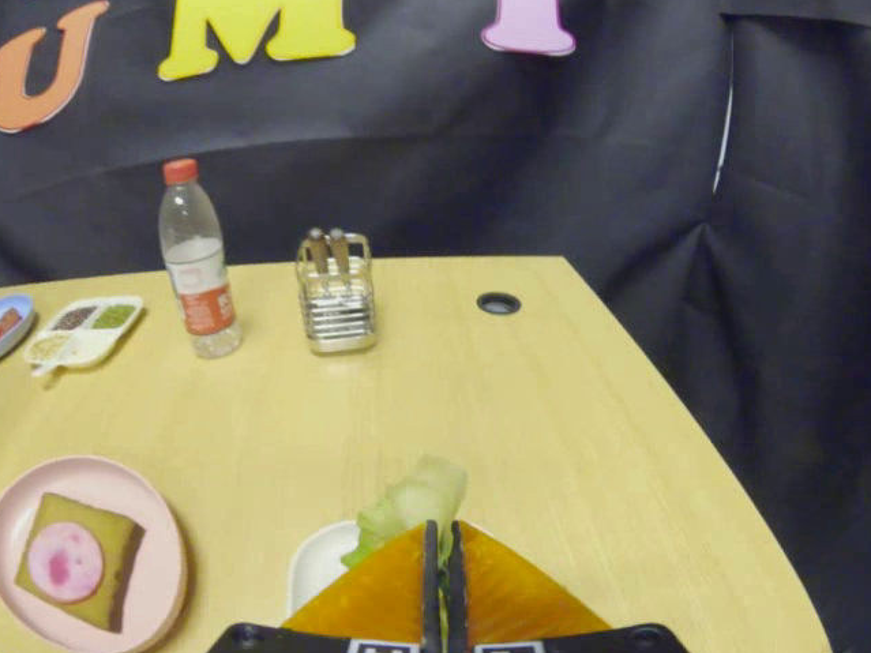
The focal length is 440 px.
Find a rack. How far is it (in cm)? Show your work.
Pixel: (337, 296)
Opposite edges: (299, 293), (372, 287)
Span in the image = √((372 − 299)² + (293 − 287)²) = 73 px
True span ≈ 7.5 cm
Distance = focal length × true span ÷ span in the image = 440 × 7.5 ÷ 73 = 45.2 cm
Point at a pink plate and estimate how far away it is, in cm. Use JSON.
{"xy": [150, 596], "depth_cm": 17.9}
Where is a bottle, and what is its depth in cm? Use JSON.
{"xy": [198, 269], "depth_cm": 36.6}
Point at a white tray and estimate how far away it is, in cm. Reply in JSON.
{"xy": [321, 562], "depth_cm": 23.6}
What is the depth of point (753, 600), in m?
0.20
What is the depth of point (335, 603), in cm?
8.5
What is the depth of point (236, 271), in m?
0.59
